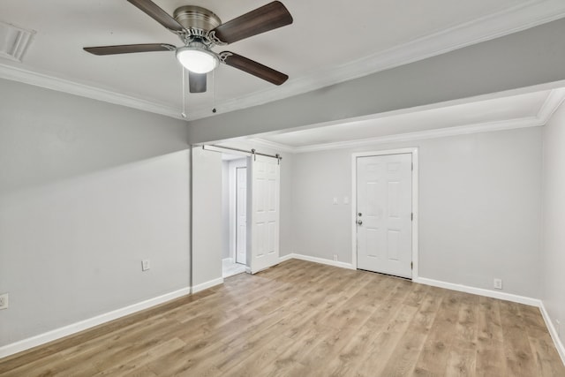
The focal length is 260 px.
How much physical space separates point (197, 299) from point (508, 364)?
10.6ft

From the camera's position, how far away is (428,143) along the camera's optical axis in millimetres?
3979

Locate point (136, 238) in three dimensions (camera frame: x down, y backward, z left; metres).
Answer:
(0.58, -3.02, 1.69)

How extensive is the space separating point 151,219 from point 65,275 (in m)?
0.95

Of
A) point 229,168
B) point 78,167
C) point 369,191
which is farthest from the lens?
point 229,168

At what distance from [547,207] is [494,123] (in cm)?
121

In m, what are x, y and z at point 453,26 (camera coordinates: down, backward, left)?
(-0.97, -1.57, -1.03)

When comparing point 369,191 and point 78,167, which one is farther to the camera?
point 369,191

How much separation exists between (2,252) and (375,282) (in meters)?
4.31

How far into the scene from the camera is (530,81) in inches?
57.3

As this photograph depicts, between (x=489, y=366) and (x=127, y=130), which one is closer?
(x=489, y=366)

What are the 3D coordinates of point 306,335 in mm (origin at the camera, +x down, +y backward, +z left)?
(1450, -2562, -239)

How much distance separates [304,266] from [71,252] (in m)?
3.53

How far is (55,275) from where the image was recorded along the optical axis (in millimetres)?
2434

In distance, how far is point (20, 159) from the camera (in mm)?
2260

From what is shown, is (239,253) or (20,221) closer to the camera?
(20,221)

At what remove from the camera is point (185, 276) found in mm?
3539

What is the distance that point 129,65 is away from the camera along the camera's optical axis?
2.15 meters

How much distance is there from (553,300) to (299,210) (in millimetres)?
3727

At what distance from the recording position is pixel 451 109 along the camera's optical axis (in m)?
2.89

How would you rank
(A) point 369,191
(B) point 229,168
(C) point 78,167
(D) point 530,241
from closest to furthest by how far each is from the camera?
1. (C) point 78,167
2. (D) point 530,241
3. (A) point 369,191
4. (B) point 229,168

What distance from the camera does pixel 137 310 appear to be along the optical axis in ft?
9.92

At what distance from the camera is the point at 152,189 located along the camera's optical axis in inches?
125
